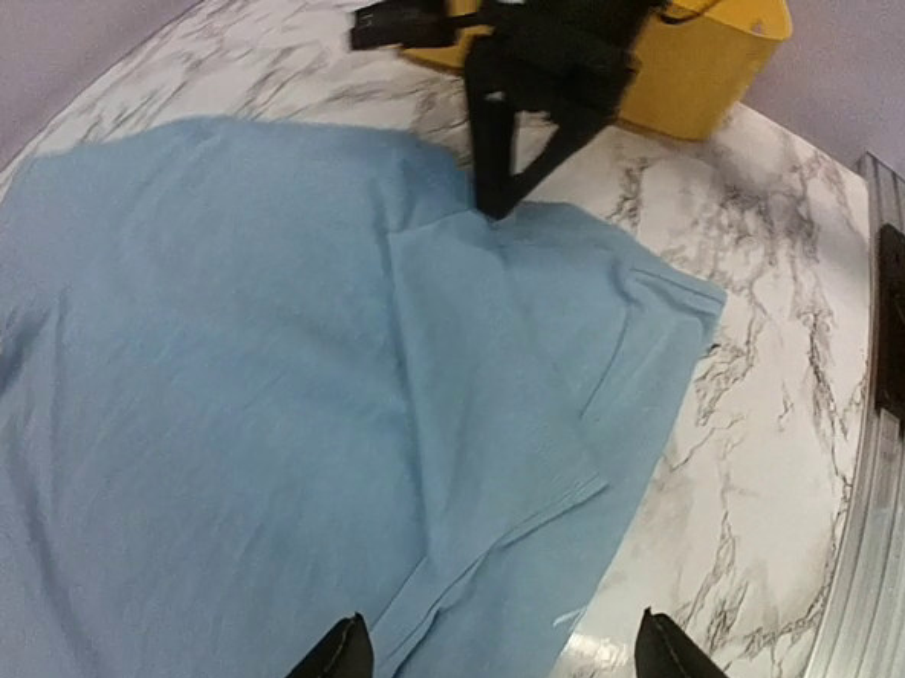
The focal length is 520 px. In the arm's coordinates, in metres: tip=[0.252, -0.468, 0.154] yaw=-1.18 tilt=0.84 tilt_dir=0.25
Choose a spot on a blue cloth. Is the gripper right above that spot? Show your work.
Blue cloth: at (308, 396)
Spot straight below the gripper: (459, 611)
Gap right in the image: about -0.078 m
Gap up in the image: about 0.100 m
Image right, in the arm's axes = (cos(yaw), sin(yaw)) = (cos(-1.18), sin(-1.18)) = (0.381, -0.925)
Image up, in the arm's axes = (-sin(yaw), cos(yaw)) = (0.925, 0.381)
Move = gap right * image right + gap up * image up = -0.078 * (0.381, -0.925) + 0.100 * (0.925, 0.381) = (0.063, 0.110) m
Goal = tip + move = (0.252, -0.468) + (0.063, 0.110) = (0.315, -0.358) m
Length of the move = sqrt(0.063^2 + 0.110^2) = 0.127 m
Lined up (within 0.02 m)? 0.127 >= 0.02, so no
